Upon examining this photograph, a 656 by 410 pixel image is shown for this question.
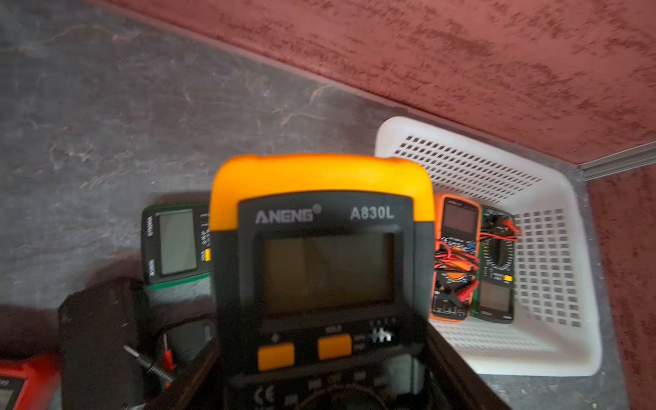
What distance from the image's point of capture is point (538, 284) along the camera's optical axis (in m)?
0.368

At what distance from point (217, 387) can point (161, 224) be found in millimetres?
249

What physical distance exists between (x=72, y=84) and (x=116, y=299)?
263 mm

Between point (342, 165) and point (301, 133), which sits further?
point (301, 133)

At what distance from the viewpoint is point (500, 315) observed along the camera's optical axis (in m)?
0.358

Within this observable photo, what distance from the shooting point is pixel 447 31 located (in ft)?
1.073

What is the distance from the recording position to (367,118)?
41.1cm

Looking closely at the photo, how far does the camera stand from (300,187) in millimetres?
67

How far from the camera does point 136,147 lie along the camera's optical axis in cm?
29.2

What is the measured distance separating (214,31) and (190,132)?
0.175 m

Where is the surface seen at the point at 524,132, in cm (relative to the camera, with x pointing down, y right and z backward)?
(-14.8, 44.2, -51.2)

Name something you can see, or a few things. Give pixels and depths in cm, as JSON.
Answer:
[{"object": "yellow-and-black plastic multimeter", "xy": [321, 220], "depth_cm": 6.7}]

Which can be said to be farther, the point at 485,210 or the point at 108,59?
the point at 485,210

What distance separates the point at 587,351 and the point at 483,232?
7.05 inches

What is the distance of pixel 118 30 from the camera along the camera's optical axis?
0.319 metres

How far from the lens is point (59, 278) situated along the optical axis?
9.58 inches

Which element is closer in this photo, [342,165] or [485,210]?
[342,165]

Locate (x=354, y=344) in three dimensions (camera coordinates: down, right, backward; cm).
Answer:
(4.0, 0.8, -6.9)
